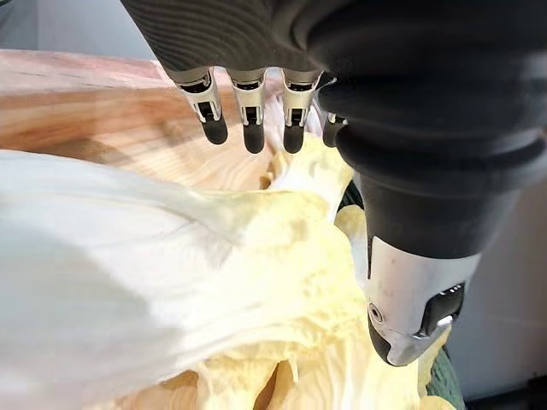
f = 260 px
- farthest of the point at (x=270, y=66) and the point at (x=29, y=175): point at (x=29, y=175)
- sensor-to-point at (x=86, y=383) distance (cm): 11.4
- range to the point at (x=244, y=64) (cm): 8.7
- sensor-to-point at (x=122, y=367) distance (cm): 12.1
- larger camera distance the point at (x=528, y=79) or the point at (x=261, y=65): point at (x=261, y=65)
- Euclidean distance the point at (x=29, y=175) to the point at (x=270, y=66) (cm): 11.8
